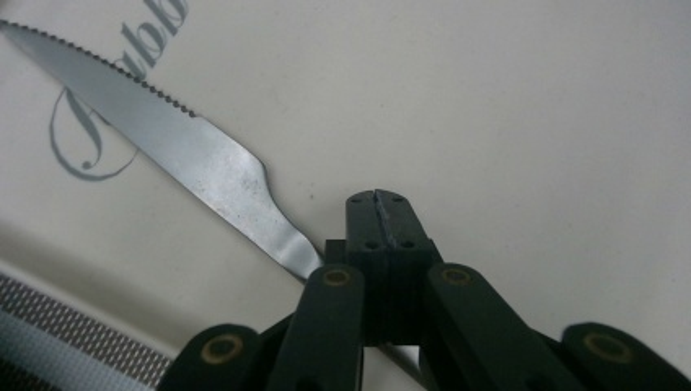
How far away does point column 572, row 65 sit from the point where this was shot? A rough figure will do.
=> 130 mm
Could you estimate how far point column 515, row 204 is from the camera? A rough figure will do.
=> 120 mm
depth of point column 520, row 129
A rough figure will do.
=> 124 mm
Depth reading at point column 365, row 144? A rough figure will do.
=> 119 mm
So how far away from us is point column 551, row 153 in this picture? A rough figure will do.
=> 123 mm
